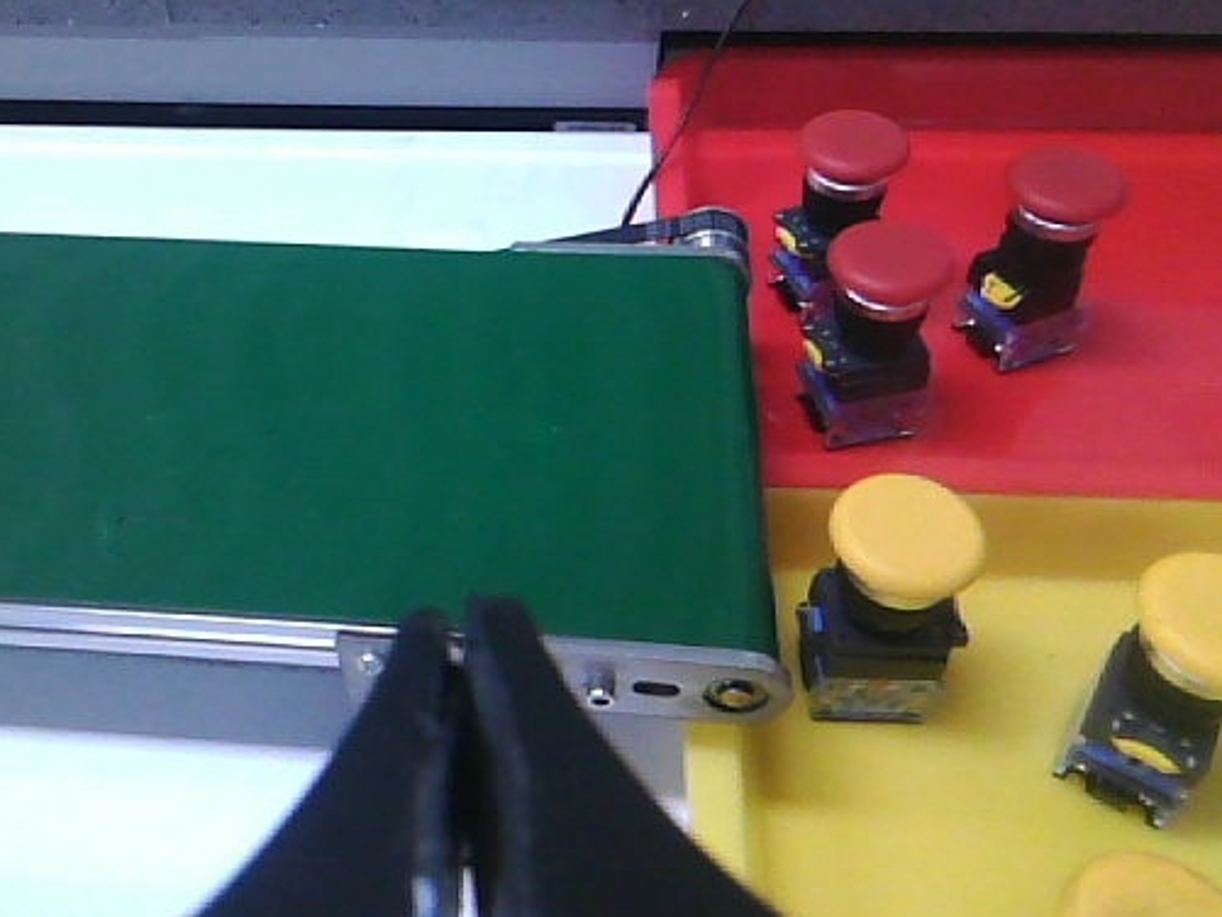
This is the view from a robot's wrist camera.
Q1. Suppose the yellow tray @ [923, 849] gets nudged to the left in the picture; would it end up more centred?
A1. Yes.

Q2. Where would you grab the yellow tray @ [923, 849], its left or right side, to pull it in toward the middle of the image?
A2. Left.

